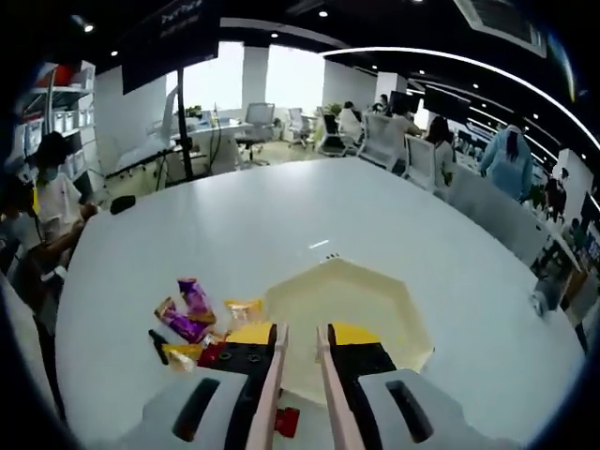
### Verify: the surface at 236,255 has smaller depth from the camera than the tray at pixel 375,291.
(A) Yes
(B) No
(B)

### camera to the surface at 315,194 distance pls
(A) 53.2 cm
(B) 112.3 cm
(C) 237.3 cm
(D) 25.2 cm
(A)

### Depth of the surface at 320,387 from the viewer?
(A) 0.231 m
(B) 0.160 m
(B)

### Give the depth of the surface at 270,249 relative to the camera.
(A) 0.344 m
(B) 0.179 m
(A)

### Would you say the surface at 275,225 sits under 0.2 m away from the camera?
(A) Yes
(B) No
(B)

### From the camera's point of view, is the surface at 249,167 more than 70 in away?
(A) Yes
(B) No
(A)

